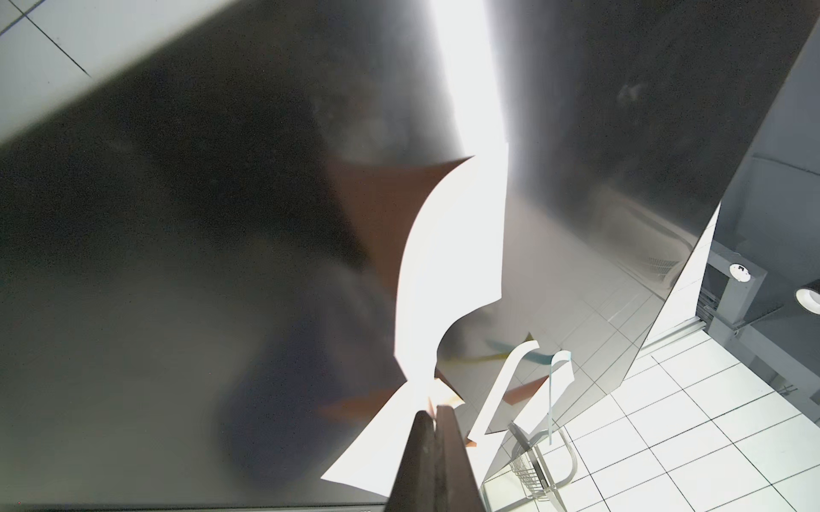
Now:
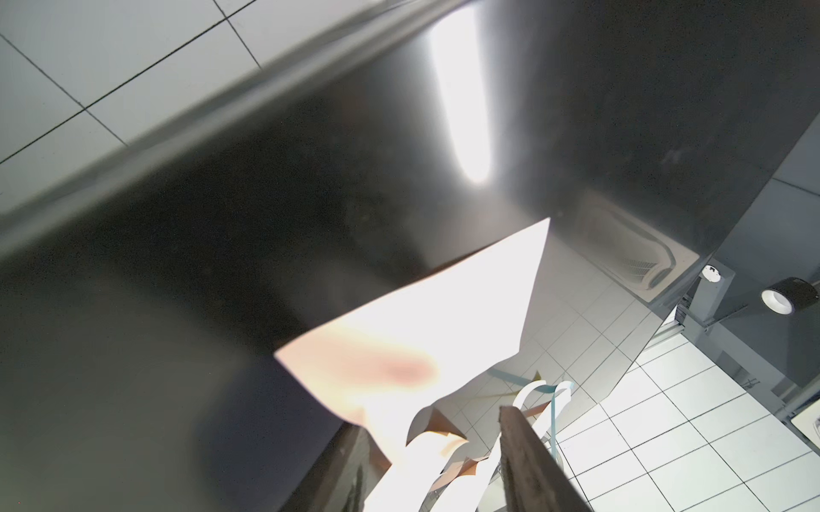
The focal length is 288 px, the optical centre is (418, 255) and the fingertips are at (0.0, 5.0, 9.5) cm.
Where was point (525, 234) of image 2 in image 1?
[488, 155]
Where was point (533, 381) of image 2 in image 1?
[524, 342]
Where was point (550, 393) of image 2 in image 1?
[547, 365]
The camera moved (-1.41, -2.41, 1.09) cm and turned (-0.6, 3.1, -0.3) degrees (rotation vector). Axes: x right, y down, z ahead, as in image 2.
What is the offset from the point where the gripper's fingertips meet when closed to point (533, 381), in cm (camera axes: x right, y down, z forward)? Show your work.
Match in image 1: (524, 342)
Lens distortion: small
Corrected for the turn = (524, 342) rotated by (0.6, -3.1, 0.3) degrees = (506, 338)
Disparity in y = 338 - 381 = -43 px
Pixels from centre = 338 - 255 = 83 px
Depth = (focal length · move down - pixels from centre · move ahead) / disparity = (288 · (-2.41) - 83 · 1.09) / (-43) = (-694.08 - 90.47) / (-43) = -784.55 / (-43) = 18.2 cm
Right of the camera ≈ 7.2 cm
Down from the camera ≈ 7.4 cm
From the fingertips = (right, down, depth) - fingertips = (7.2, 7.4, 18.2) - (0.0, 5.0, 9.5) = (7.2, 2.4, 8.7) cm
Between the fingers? no
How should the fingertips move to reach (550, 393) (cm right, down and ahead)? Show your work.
Match in image 1: (547, 365)
Lens distortion: small
Corrected for the turn = (547, 365) rotated by (0.6, -3.1, 0.3) degrees = (528, 360)
Disparity in y = 360 - 393 = -33 px
Pixels from centre = 360 - 255 = 105 px
Depth = (focal length · move down - pixels from centre · move ahead) / disparity = (288 · (-2.41) - 105 · 1.09) / (-33) = (-694.08 - 114.45) / (-33) = -808.53 / (-33) = 24.5 cm
Right of the camera ≈ 11.2 cm
Down from the camera ≈ 11.0 cm
From the fingertips = (right, down, depth) - fingertips = (11.2, 11.0, 24.5) - (0.0, 5.0, 9.5) = (11.2, 6.0, 15.0) cm
Between the fingers? no
